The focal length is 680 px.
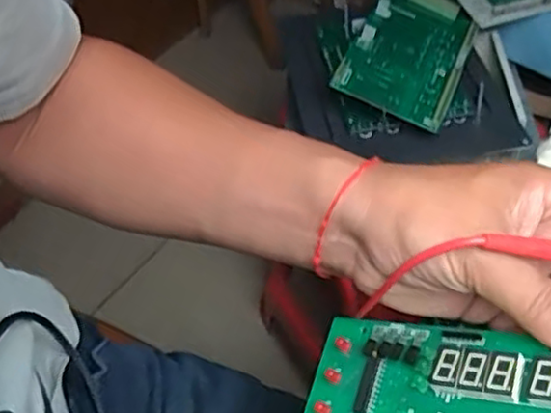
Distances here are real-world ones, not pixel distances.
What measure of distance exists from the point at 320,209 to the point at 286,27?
586 millimetres

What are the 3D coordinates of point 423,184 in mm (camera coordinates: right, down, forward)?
(64, -9, 289)

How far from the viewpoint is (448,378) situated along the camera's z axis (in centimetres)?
29.1

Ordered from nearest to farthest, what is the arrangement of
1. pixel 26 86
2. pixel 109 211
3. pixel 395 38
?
pixel 26 86 → pixel 109 211 → pixel 395 38

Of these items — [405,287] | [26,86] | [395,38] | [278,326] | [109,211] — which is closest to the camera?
[405,287]

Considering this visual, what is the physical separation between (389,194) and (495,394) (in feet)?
0.315

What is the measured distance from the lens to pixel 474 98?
28.69 inches

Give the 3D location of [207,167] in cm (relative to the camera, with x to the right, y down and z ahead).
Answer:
(-3.2, -1.9, 34.6)

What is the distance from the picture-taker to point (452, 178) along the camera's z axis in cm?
28.8

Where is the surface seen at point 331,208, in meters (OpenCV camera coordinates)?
(0.026, 0.001, 0.305)

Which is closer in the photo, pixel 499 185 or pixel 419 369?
pixel 499 185

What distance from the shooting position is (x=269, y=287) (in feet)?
3.650

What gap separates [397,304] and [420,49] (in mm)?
476

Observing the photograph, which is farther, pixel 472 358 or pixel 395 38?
pixel 395 38

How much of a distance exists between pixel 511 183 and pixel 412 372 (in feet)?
0.324

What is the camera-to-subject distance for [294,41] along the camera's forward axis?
855 mm

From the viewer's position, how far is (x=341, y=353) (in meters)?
0.337

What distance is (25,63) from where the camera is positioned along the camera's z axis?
1.098 ft

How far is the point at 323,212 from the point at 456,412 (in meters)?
0.106

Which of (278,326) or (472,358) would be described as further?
(278,326)

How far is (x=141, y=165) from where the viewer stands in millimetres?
363

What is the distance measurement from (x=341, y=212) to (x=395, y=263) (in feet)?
0.115

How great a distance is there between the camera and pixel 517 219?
0.280m
